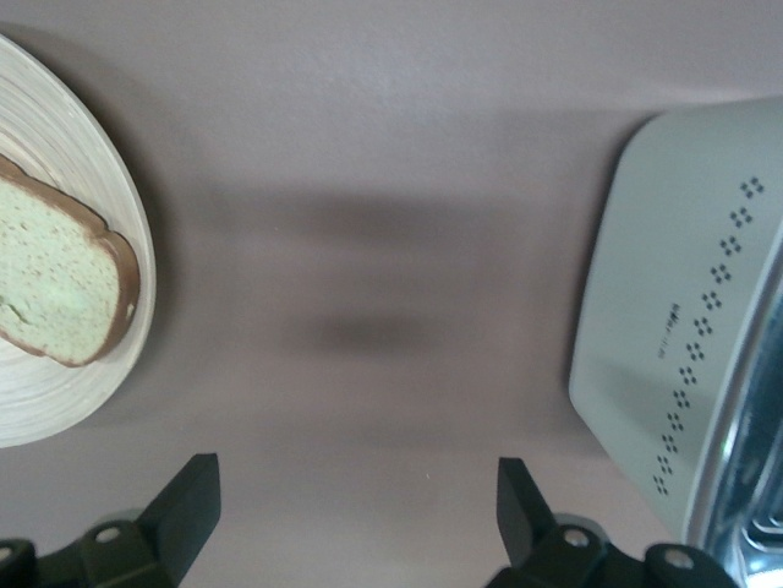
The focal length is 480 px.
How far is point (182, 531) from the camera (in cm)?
12.3
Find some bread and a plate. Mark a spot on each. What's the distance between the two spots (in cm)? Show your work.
Bread: pixel (69, 272), depth ≈ 31.0 cm
Plate: pixel (50, 134), depth ≈ 29.8 cm
Offset in the image plane ≈ 8.7 cm
Depth offset = 31.0 - 29.8 = 1.2 cm
Distance = √(offset in the image plane² + depth offset²) = √(8.7² + 1.2²) = 8.8 cm
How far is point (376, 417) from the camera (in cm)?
39.8
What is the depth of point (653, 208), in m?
0.277
